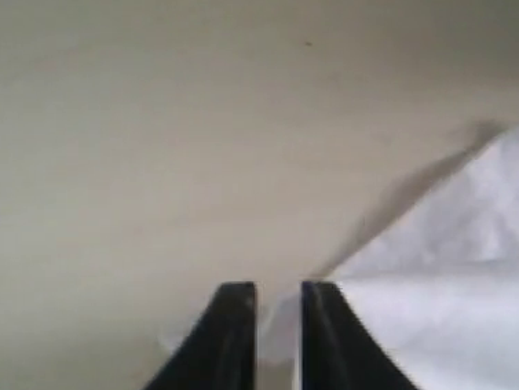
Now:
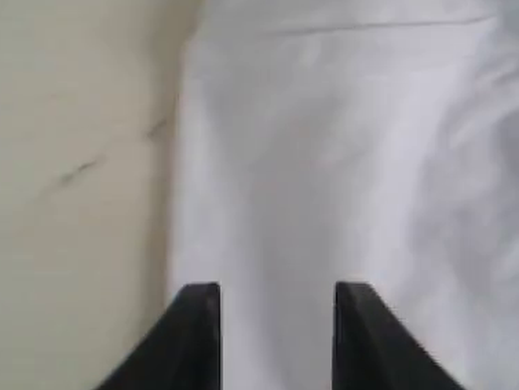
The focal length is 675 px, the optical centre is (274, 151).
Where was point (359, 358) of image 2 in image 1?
on the gripper
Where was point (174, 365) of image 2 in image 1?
on the gripper
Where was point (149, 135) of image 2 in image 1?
out of view
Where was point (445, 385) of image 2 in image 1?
on the gripper
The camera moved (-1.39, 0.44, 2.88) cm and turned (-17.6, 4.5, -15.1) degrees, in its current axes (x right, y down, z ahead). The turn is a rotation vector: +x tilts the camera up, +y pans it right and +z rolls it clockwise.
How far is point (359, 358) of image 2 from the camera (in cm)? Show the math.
Match in image 1: it moves with the camera, so can't triangulate
Depth by eye ≈ 9.4 cm
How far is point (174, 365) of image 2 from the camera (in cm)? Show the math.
Match in image 1: it moves with the camera, so can't triangulate
Depth by eye ≈ 8.6 cm
